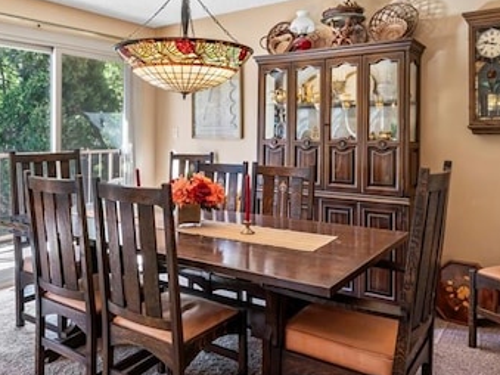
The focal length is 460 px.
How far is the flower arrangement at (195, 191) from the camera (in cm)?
246.5
